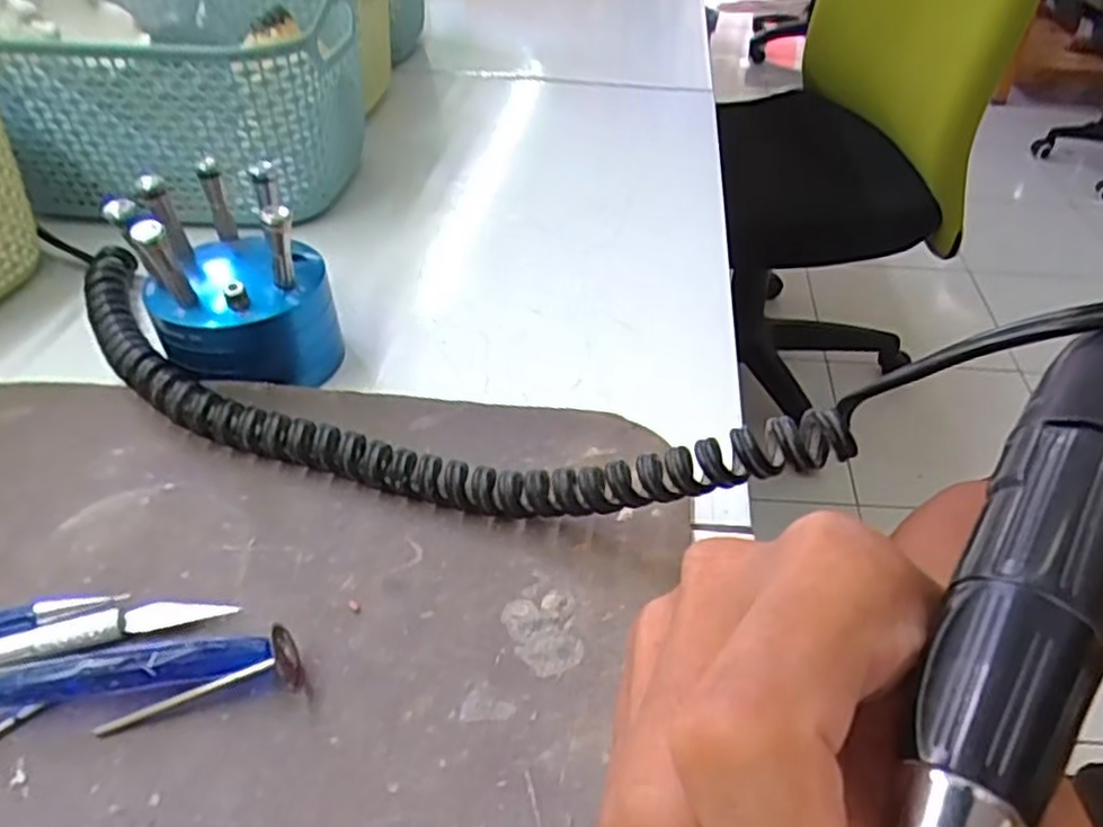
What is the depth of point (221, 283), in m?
0.253
